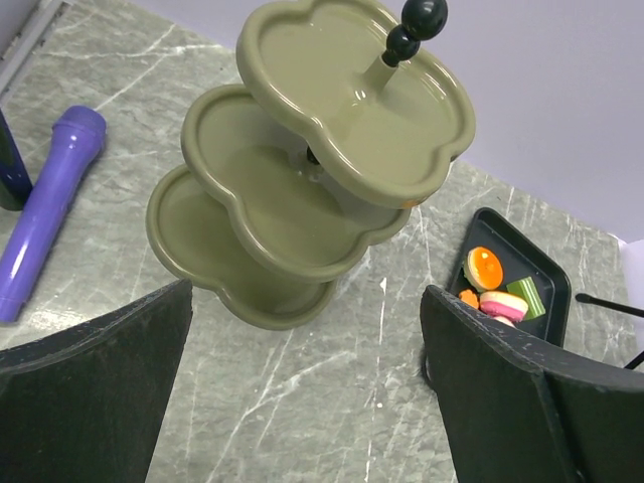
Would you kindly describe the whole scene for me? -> A tiered olive-green piece with scalloped edges and a dark knob on top is in the middle of the view, above a grey marble-patterned surface. A purple, torch-shaped object lies to the left, and a black tray holding small colourful pieces is on the right. Two dark gripper fingers reach in from the bottom of the picture.
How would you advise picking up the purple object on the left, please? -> Grip it around its narrower shaft.
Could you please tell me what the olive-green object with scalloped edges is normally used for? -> It is normally used for displaying or serving food or small items on several levels.
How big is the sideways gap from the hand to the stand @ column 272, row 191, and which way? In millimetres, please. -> left: 42
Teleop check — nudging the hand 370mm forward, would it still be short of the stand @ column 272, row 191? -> No
